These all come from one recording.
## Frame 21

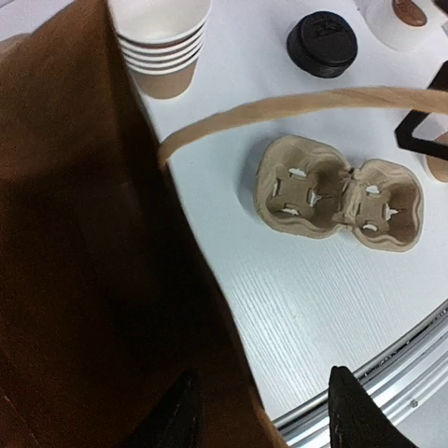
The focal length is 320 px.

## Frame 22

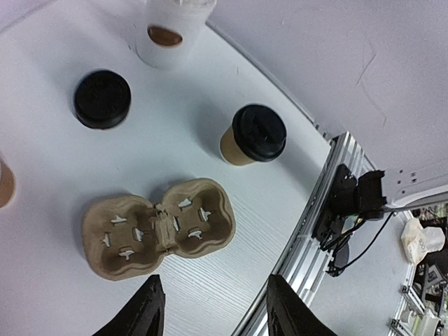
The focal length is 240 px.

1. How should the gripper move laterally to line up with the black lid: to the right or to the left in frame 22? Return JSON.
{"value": "left"}
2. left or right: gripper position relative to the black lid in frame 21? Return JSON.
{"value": "left"}
